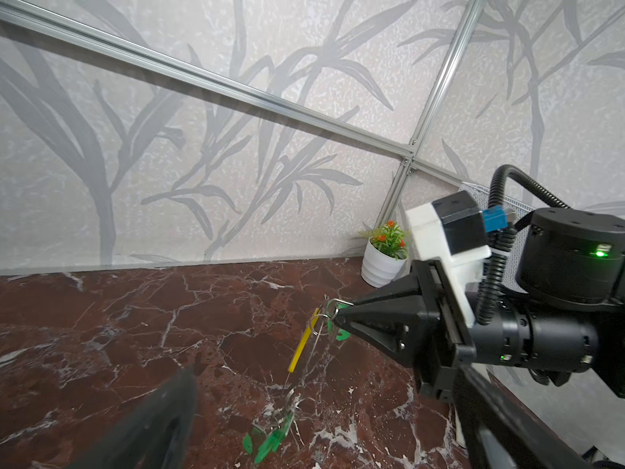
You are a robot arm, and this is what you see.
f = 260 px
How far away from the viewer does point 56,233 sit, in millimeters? 525mm
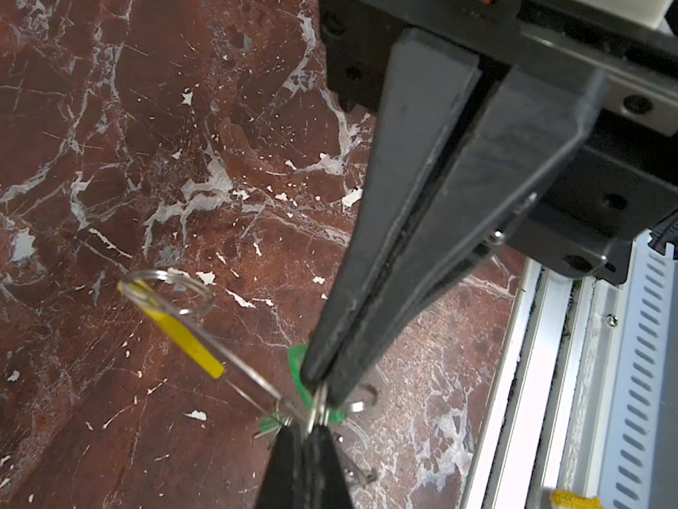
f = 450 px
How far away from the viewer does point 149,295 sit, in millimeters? 296mm
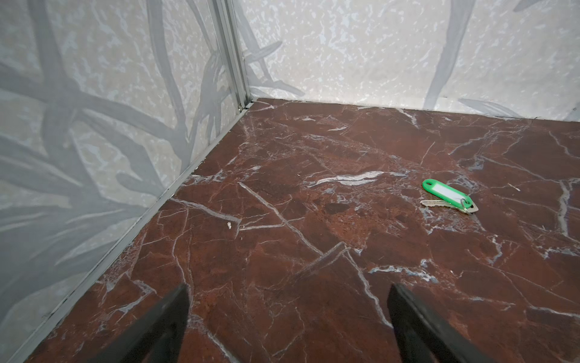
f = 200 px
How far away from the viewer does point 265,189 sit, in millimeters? 262mm
